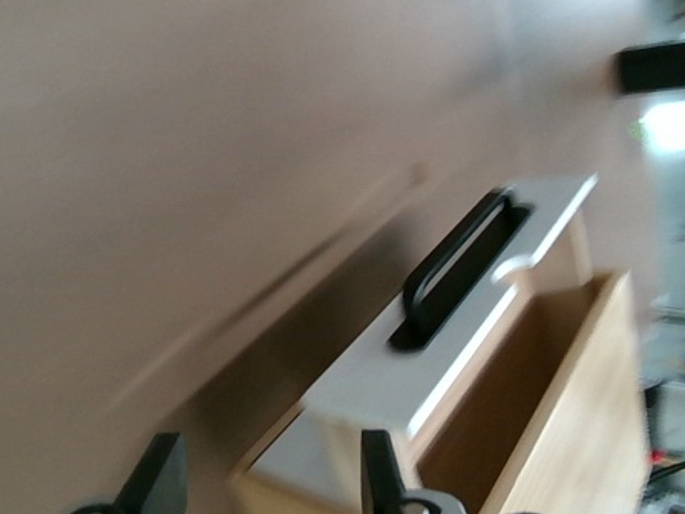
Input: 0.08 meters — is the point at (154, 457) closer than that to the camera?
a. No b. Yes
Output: a.
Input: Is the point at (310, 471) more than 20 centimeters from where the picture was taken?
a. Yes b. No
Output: a.
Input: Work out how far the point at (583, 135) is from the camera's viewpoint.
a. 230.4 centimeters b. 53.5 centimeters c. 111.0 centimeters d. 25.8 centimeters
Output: c.
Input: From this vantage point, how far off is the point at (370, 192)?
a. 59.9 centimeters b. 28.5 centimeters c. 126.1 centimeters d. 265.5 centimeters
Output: a.
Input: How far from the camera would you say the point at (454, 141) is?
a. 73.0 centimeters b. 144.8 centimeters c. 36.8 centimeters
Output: a.
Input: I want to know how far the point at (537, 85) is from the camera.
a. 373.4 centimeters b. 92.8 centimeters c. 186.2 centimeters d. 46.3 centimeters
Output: b.
